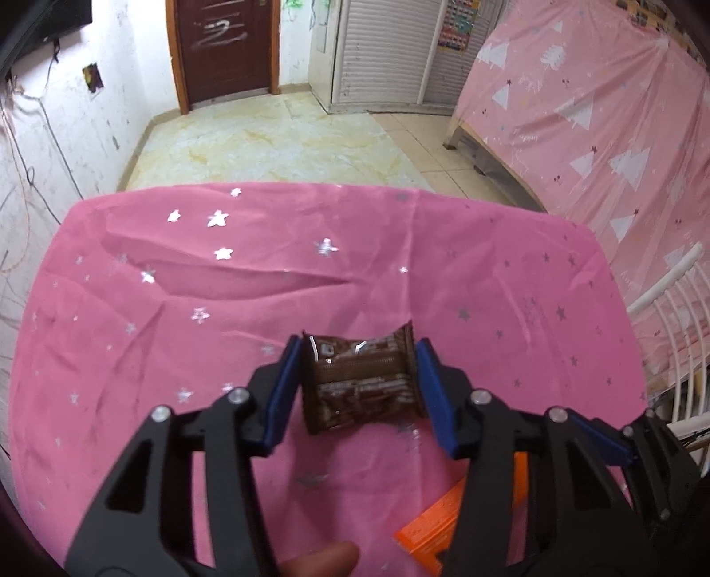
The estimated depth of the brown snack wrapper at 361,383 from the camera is 4.5 in.
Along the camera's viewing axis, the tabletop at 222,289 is 5.6 in out.
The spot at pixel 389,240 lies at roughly 6.9 in from the camera.
